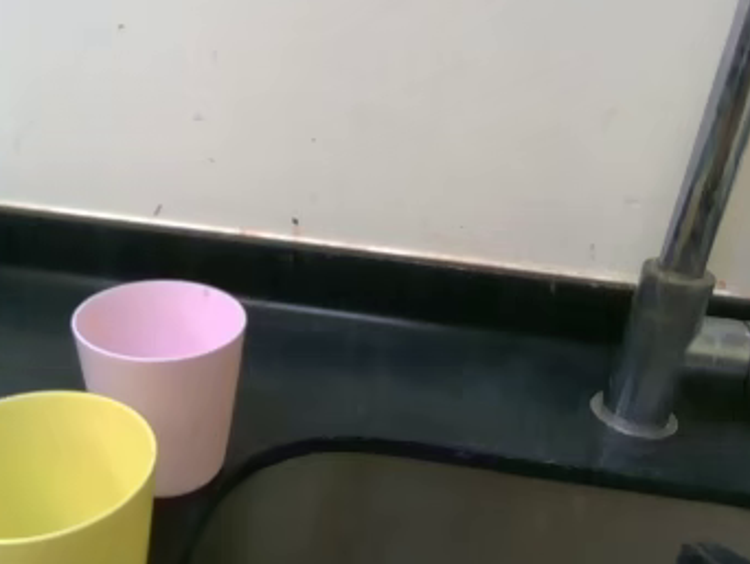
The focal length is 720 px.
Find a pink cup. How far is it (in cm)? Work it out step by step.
Pixel: (163, 380)
Edges: (83, 378), (236, 397)
Span in pixels = sqrt((236 - 83)^2 + (397 - 378)^2) = 154 px
Real span ≈ 6.6 cm
Distance = focal length * real span / span in pixels = 720 * 6.6 / 154 = 30.9 cm
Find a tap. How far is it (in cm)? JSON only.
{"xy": [718, 174], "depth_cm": 34.1}
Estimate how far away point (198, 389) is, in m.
0.304
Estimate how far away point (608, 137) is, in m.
0.442
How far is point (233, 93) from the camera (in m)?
0.465
